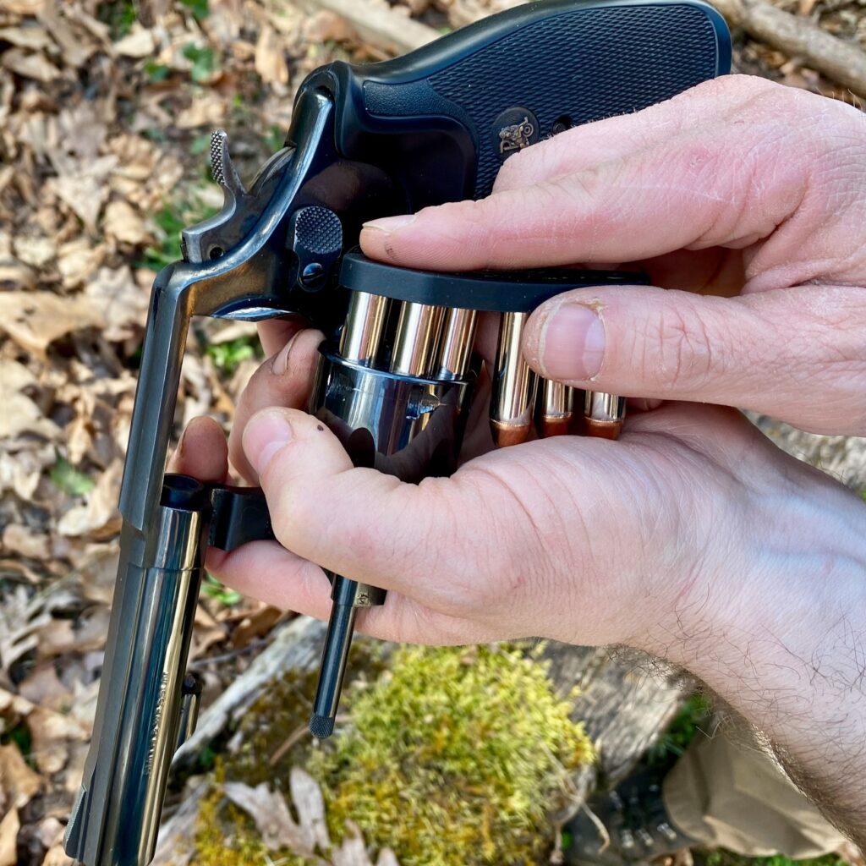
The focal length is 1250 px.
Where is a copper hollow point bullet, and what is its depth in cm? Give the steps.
Location: (511, 386)
Endpoints: (511, 444), (512, 313)
Apparent size = sqrt((512 - 511)^2 + (444 - 313)^2) = 131 px
True size ≈ 3.1 cm
Distance = focal length * true size / apparent size = 1250 * 3.1 / 131 = 29.6 cm
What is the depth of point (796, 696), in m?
0.30
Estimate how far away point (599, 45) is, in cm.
29.6
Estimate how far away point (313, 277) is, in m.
0.29
